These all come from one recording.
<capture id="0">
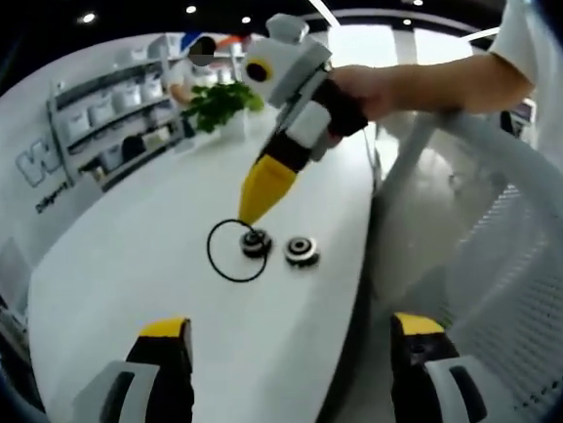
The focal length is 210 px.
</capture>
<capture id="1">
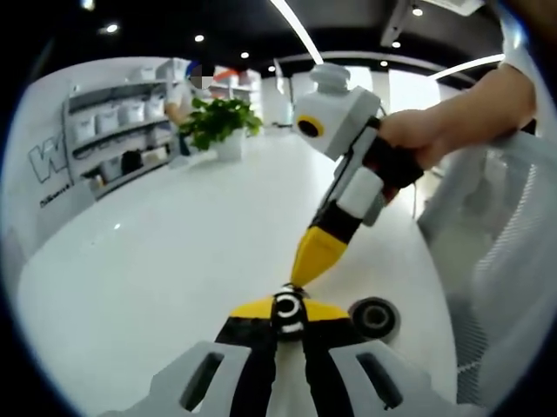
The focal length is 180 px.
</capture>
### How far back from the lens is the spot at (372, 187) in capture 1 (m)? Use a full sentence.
The depth of the spot at (372, 187) in capture 1 is 0.11 m.

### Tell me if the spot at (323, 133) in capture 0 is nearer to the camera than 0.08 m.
no

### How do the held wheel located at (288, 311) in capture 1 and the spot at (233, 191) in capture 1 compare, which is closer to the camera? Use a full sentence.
Of the held wheel located at (288, 311) in capture 1 and the spot at (233, 191) in capture 1, the camera is closer to the held wheel located at (288, 311) in capture 1.

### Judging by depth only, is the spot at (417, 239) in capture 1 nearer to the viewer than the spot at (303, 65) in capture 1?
yes

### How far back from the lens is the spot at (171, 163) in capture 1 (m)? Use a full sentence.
The spot at (171, 163) in capture 1 appears at a camera distance of 0.85 m.

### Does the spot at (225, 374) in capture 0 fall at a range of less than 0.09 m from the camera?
no

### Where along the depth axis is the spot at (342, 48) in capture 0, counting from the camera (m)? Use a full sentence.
Seen from the camera, the spot at (342, 48) in capture 0 lies at a depth of 3.58 m.

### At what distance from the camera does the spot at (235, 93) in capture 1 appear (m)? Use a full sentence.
Measured from the camera, the spot at (235, 93) in capture 1 is 3.21 m away.

